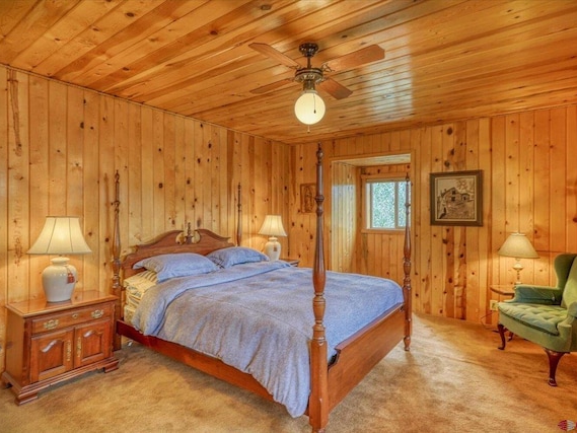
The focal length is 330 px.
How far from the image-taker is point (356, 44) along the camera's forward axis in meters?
2.23

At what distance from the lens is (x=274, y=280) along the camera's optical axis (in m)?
3.24

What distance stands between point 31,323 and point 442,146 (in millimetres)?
4580

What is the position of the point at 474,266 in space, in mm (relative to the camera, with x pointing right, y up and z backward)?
(2319, -620, -4056)

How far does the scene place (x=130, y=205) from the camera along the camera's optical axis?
3517 millimetres

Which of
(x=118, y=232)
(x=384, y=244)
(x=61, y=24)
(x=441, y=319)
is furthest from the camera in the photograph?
(x=384, y=244)

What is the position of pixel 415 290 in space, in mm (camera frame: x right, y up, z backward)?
(1767, -1030, -4544)

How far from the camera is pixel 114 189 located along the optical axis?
3.40 meters

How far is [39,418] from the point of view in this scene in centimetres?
223

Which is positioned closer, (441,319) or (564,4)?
(564,4)

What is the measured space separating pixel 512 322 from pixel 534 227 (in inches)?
51.0

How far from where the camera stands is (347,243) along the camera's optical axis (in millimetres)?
5724

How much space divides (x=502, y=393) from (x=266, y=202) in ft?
12.2

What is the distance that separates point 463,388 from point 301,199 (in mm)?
3612

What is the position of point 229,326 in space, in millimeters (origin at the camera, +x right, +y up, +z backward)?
(-404, -757, -2291)

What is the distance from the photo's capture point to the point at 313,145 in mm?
5459

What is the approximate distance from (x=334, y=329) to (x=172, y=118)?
10.1 ft

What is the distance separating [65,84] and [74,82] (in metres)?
0.09

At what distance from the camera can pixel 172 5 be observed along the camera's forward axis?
6.09 ft

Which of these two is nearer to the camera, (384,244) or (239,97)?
(239,97)

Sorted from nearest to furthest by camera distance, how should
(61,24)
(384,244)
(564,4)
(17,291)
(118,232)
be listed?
1. (564,4)
2. (61,24)
3. (17,291)
4. (118,232)
5. (384,244)

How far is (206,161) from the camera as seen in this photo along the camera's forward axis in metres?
4.28

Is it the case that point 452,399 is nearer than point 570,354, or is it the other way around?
point 452,399
